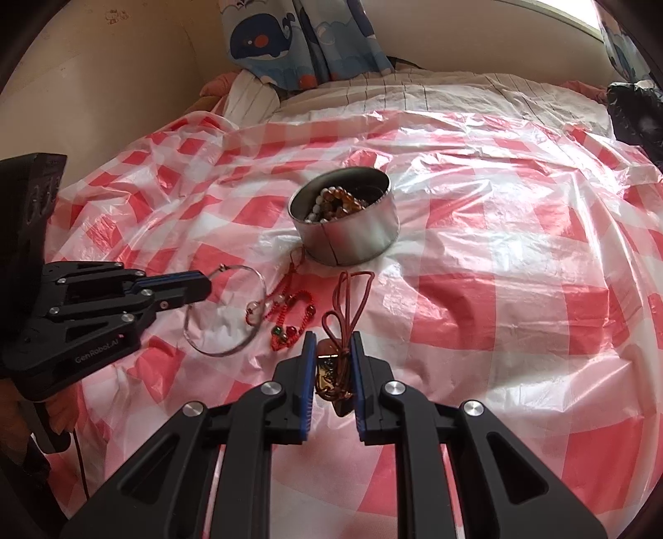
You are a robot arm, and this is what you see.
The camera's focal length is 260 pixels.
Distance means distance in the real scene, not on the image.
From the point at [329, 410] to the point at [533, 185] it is 304 millimetres.
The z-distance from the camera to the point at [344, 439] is 125 millimetres.
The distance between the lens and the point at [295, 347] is 171 millimetres.
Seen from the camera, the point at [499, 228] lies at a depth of 185 millimetres.
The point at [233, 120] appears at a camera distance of 555 millimetres.
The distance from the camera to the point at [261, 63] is 623 millimetres.
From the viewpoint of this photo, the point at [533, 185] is 210 millimetres away.
